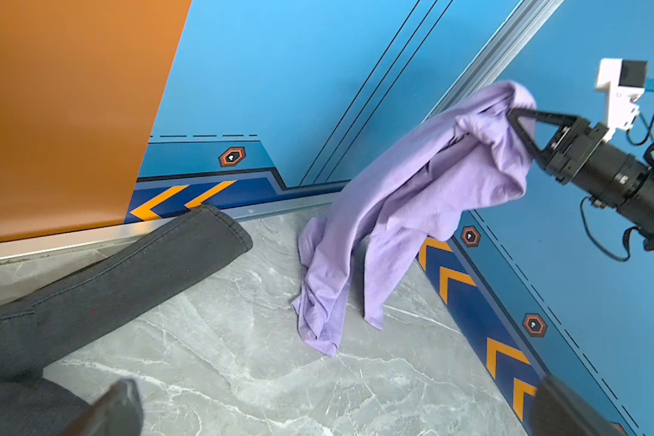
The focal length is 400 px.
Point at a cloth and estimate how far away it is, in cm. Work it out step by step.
Position in the image: (456, 167)
Edge pixels: (298, 318), (532, 97)
Size in pixels = sqrt((532 - 298)^2 + (318 - 97)^2) = 322 px
Real size: about 45.7 cm
Distance from the camera = focal length * real size / size in pixels = 400 * 45.7 / 322 = 56.8 cm
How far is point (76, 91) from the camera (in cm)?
41.3
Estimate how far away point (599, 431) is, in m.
0.074
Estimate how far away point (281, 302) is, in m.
0.639
